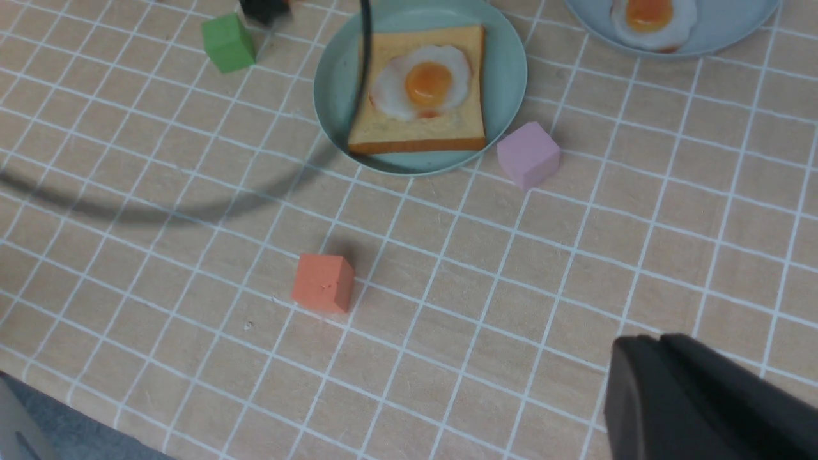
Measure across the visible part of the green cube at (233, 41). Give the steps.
Actual size ≈ 4.3 cm
Edges: (205, 51), (250, 36)
Size in pixels = √((250 - 205)² + (51 - 36)²) = 47 px
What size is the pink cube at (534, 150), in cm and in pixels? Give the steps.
Actual size ≈ 4.3 cm
Edges: (506, 172), (551, 138)
Size in pixels = √((551 - 506)² + (172 - 138)²) = 56 px
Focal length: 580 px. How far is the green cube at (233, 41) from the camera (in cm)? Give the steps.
Depth = focal length · actual size / size in pixels = 580 · 4.3 / 47 = 53.1 cm
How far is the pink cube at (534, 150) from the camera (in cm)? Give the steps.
Depth = focal length · actual size / size in pixels = 580 · 4.3 / 56 = 44.5 cm
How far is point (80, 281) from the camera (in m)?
0.506
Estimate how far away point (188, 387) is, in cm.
45.8
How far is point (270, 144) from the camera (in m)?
0.523
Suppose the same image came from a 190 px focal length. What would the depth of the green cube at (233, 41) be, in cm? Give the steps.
Depth = focal length · actual size / size in pixels = 190 · 4.3 / 47 = 17.4 cm
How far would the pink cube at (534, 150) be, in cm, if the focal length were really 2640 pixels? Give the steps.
Depth = focal length · actual size / size in pixels = 2640 · 4.3 / 56 = 202.7 cm
